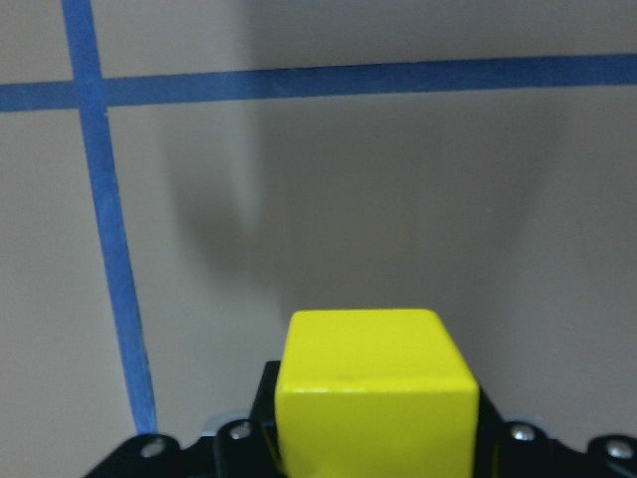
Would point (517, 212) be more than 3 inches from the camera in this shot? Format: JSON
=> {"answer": true}
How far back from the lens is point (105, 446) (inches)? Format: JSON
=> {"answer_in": 8.6}
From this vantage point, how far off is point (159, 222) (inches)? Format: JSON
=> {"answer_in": 7.5}
